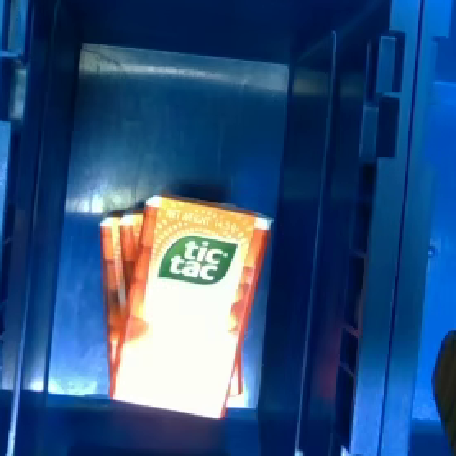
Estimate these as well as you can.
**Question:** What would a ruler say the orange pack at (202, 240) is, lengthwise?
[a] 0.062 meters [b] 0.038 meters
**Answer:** a

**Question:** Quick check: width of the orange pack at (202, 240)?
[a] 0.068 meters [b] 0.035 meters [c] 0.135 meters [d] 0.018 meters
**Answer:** b

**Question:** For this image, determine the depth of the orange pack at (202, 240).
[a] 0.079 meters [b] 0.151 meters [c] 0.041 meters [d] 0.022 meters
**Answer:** b

